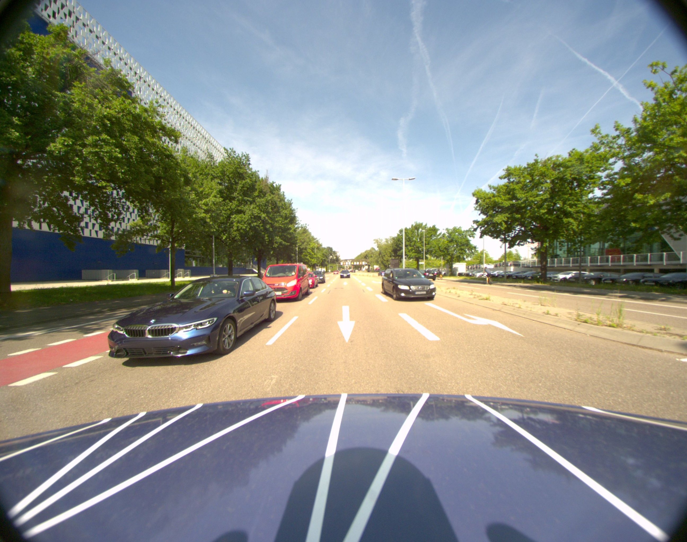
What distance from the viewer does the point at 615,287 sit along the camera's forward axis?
1744cm

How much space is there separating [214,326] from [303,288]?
345 inches

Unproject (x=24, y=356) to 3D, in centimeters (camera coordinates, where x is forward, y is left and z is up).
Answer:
(521, 692, -179)

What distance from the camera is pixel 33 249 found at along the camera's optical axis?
21651mm

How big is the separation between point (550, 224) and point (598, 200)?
569 centimetres

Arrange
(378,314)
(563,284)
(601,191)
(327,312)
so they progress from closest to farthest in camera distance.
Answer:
(378,314) → (327,312) → (601,191) → (563,284)

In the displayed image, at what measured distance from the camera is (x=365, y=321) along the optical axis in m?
7.51

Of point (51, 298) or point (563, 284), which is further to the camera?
point (563, 284)

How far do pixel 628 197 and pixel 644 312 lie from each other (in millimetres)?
7829

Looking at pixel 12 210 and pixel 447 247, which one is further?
pixel 447 247

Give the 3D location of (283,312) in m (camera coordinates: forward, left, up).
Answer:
(9.70, 2.45, -1.56)

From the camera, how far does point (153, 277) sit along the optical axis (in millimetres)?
35153

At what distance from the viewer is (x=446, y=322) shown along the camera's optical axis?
7.16 m

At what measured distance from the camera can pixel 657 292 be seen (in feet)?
46.6

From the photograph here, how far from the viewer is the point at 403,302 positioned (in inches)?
444

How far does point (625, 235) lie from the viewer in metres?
14.0

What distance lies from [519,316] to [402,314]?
3.41 meters

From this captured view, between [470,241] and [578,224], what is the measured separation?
67.2ft

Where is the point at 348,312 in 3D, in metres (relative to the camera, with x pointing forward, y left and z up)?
(9.14, -0.13, -1.49)

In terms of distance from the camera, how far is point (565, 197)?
20.9m

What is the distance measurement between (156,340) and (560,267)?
5585 cm

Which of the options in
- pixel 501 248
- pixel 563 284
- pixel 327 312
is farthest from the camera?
pixel 501 248

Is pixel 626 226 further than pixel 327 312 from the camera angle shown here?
Yes
